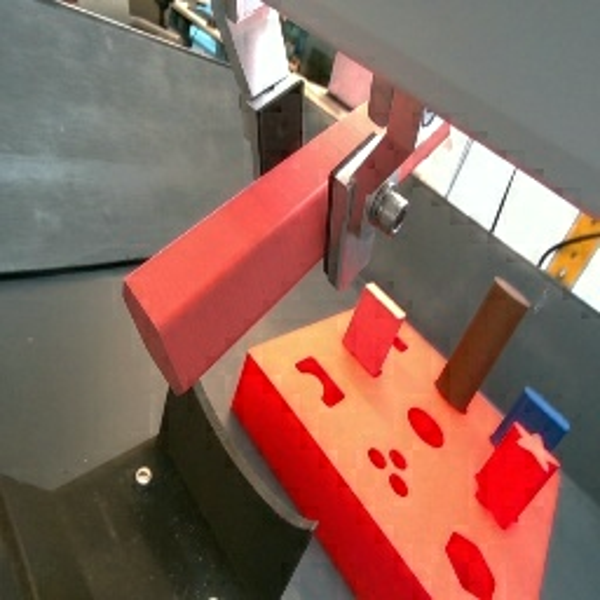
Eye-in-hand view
Of the point at column 528, row 329 and the point at column 125, row 373, which is a longer way from the camera?
The point at column 528, row 329

is the camera less than 23 in away from the point at column 146, row 254
Yes

What depth does the camera see the point at column 195, row 55 at? [inches]
19.4 in

Distance from camera: which is greater, the point at column 104, row 476 or the point at column 509, row 226?
The point at column 509, row 226

Looking at this photo, what's the depth of the point at column 244, row 526? [inches]
8.3 in

